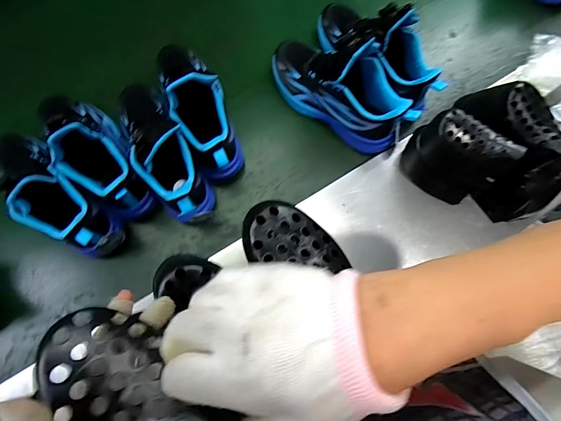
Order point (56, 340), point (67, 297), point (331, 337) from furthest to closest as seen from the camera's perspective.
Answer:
point (67, 297) > point (56, 340) > point (331, 337)

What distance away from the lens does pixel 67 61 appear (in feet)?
2.90

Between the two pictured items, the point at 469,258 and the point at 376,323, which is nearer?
the point at 376,323

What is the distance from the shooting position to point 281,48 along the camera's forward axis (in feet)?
2.01

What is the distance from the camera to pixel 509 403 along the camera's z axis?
0.625 feet

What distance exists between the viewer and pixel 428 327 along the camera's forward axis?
0.524 ft

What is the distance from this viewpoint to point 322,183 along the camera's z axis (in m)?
0.60

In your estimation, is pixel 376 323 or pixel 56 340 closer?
pixel 376 323

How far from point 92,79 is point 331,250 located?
2.869 ft

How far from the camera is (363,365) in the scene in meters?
0.15

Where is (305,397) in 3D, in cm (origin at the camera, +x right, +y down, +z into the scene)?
(1.1, 8.3, 14.8)

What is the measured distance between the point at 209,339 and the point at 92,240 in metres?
0.41

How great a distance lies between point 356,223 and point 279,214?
0.28 metres

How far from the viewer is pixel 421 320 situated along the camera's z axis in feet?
0.53

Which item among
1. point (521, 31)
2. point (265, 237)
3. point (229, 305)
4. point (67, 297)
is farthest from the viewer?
point (521, 31)

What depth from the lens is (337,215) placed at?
56.6 cm

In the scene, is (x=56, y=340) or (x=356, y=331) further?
(x=56, y=340)

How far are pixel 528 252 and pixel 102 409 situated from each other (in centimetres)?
27.1

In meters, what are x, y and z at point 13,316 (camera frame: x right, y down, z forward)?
(-0.433, 0.172, 0.541)

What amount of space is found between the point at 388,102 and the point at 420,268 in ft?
1.44

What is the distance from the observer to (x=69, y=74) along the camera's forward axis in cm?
87.8

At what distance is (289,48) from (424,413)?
0.59 m

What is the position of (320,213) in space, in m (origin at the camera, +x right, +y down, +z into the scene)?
(0.067, 0.006, 0.561)
